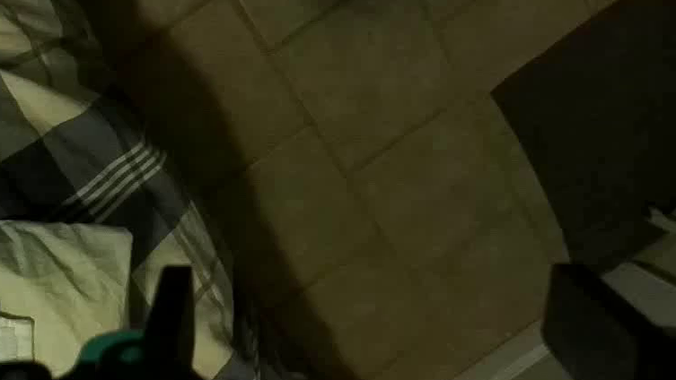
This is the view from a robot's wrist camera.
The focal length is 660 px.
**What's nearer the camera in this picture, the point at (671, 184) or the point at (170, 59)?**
point at (170, 59)

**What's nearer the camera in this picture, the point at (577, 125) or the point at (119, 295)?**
point at (119, 295)

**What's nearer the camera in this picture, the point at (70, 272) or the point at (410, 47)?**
point at (70, 272)

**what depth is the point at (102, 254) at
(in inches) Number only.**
20.4

